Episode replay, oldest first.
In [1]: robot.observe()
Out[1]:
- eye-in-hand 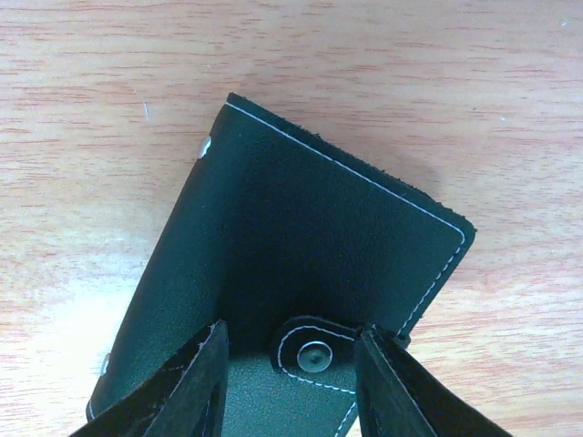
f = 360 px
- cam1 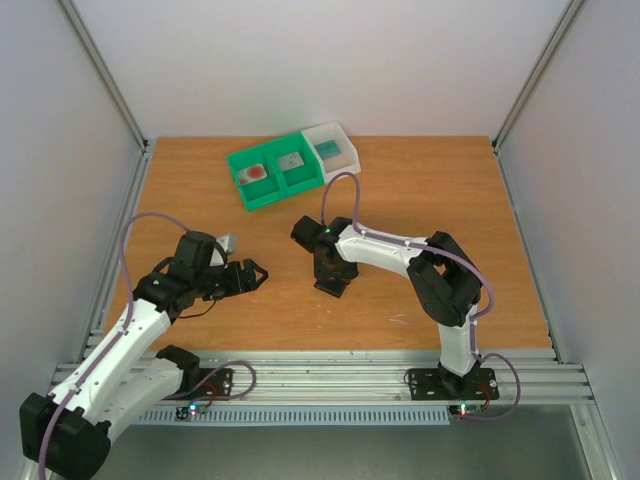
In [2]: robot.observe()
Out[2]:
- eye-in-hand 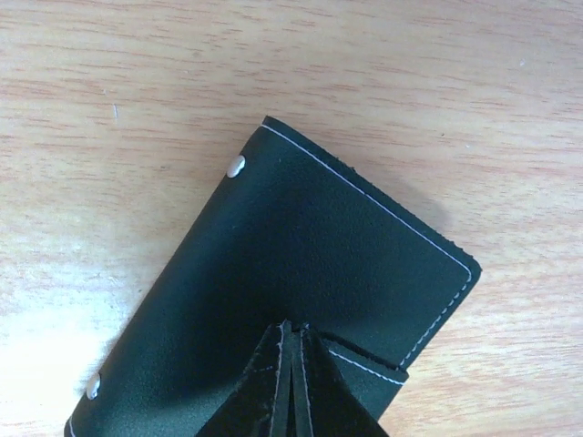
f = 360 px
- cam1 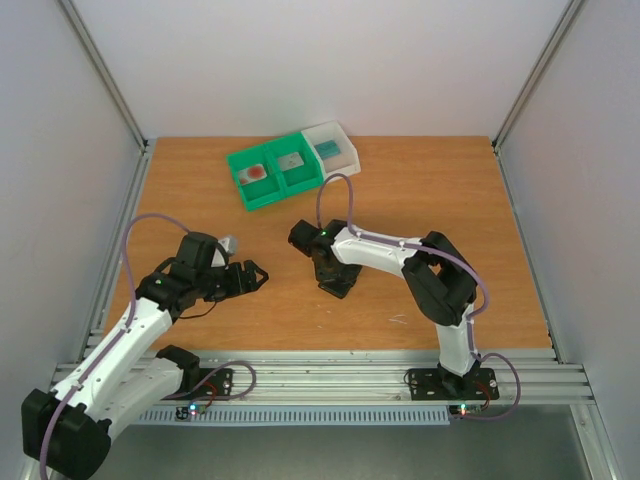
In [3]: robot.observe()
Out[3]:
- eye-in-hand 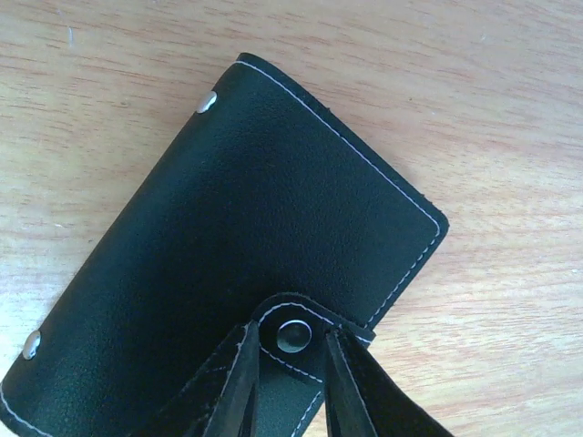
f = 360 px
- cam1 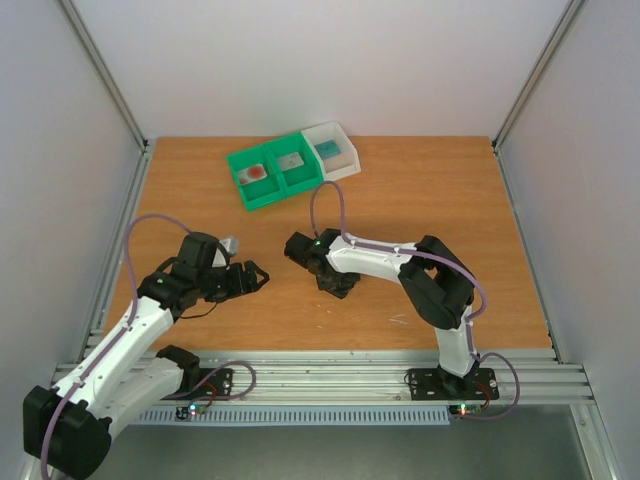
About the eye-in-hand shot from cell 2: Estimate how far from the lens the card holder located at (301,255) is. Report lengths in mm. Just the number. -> 95
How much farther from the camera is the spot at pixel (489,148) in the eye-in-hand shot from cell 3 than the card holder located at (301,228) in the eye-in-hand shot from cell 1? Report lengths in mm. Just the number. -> 40
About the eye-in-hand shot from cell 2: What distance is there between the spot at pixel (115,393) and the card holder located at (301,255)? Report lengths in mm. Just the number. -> 63
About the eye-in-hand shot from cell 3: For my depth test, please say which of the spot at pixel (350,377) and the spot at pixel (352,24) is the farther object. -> spot at pixel (352,24)
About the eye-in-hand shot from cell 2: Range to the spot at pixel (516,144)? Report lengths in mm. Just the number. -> 122
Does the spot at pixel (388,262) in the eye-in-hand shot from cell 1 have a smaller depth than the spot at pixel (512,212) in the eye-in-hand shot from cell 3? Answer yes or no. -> yes
